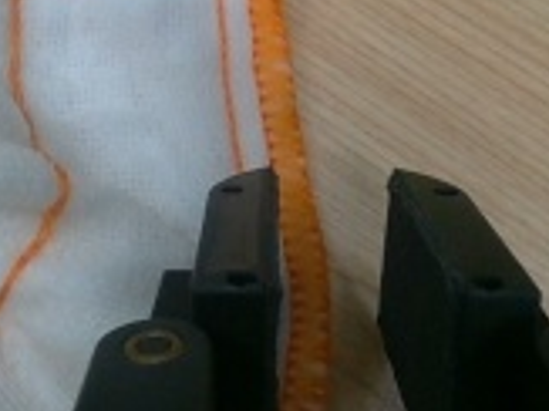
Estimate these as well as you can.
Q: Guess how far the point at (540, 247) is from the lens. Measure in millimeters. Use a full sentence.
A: The z-distance from the camera to the point at (540, 247) is 125 mm.
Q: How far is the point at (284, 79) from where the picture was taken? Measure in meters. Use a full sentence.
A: The point at (284, 79) sits 0.128 m from the camera.
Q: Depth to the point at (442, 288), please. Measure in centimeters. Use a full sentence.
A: The point at (442, 288) lies at roughly 7.6 cm from the camera.
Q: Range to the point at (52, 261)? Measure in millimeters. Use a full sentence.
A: The distance between the lens and the point at (52, 261) is 95 mm.
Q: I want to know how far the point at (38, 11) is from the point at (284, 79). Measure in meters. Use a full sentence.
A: The point at (38, 11) and the point at (284, 79) are 0.042 m apart.
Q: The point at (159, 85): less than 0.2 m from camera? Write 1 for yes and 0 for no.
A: 1
